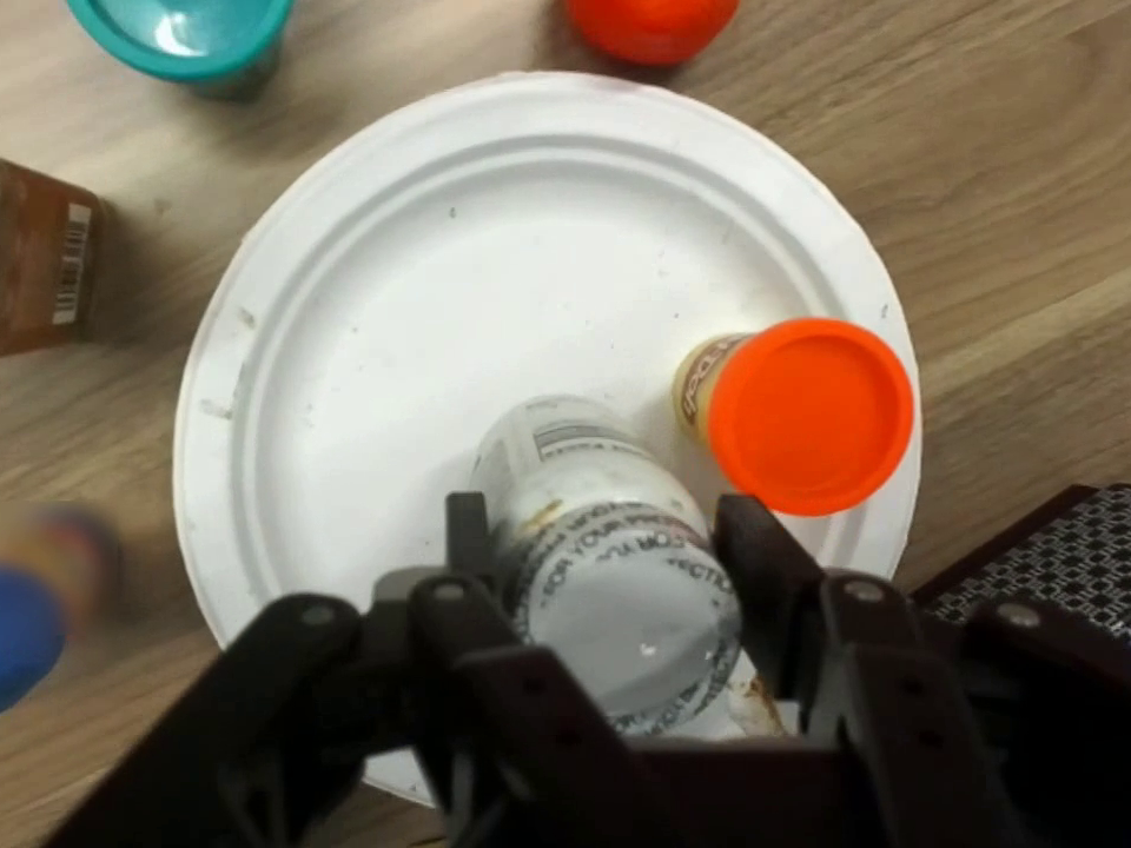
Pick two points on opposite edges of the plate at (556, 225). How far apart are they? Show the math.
Actual size ≈ 19.5 cm
Opposite edges: (177, 415), (853, 221)
Apparent size = √((853 - 177)² + (415 - 221)²) = 703 px
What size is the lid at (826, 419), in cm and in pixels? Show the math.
Actual size ≈ 5.0 cm
Opposite edges: (711, 396), (910, 436)
Apparent size = √((910 - 711)² + (436 - 396)²) = 203 px
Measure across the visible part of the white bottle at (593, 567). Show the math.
Actual size ≈ 3.7 cm
Opposite edges: (515, 599), (705, 522)
Apparent size = √((705 - 515)² + (599 - 522)²) = 205 px
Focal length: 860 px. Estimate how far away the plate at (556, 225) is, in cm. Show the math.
Distance = focal length × actual size / apparent size = 860 × 19.5 / 703 = 23.9 cm
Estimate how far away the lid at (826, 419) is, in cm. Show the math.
Distance = focal length × actual size / apparent size = 860 × 5.0 / 203 = 21.2 cm
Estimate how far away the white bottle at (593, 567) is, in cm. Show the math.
Distance = focal length × actual size / apparent size = 860 × 3.7 / 205 = 15.5 cm
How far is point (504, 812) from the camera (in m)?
0.086
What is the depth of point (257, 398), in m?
0.238
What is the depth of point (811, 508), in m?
0.218
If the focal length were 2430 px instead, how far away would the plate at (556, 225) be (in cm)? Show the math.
Distance = focal length × actual size / apparent size = 2430 × 19.5 / 703 = 67.4 cm
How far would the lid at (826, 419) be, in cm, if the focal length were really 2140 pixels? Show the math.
Distance = focal length × actual size / apparent size = 2140 × 5.0 / 203 = 52.7 cm
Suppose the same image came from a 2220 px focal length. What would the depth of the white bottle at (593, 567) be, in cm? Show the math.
Distance = focal length × actual size / apparent size = 2220 × 3.7 / 205 = 40.1 cm
